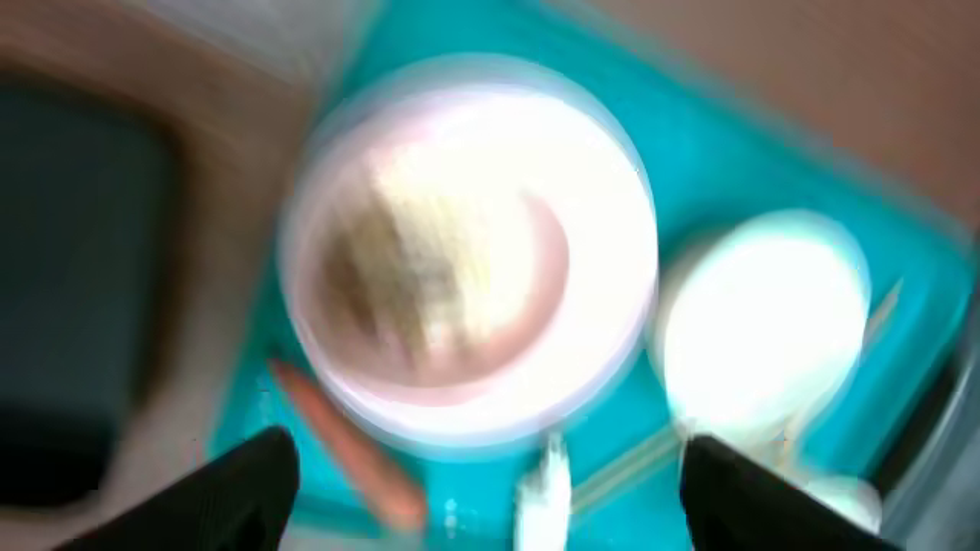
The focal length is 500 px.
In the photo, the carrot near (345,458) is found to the left of the gripper.
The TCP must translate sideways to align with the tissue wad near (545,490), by 32 mm right.
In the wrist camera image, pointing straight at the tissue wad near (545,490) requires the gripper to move down.
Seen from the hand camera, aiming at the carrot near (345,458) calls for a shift down.
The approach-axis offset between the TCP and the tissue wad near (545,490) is 133 mm.
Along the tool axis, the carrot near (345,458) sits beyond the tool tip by 119 mm.
